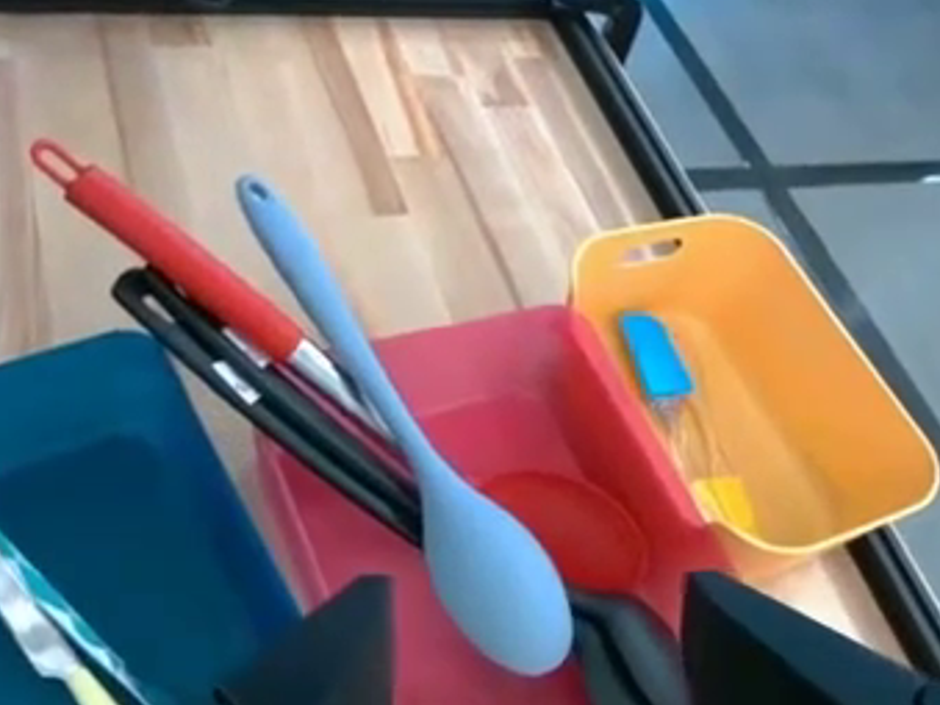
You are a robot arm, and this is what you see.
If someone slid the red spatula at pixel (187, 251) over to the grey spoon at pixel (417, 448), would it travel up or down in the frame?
Down.
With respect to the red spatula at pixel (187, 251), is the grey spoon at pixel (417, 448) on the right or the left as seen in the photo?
Right.
